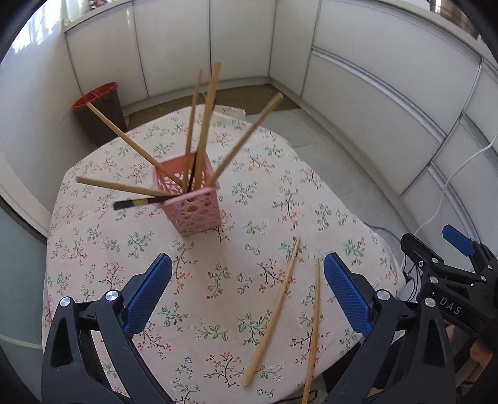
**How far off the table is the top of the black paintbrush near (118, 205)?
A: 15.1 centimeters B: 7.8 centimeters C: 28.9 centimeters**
A

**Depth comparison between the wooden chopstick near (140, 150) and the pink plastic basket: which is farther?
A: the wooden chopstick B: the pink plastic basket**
B

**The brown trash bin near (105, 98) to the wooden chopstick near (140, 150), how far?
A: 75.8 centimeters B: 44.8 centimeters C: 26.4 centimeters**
A

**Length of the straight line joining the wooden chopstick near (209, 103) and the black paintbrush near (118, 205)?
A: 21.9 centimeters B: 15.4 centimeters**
B

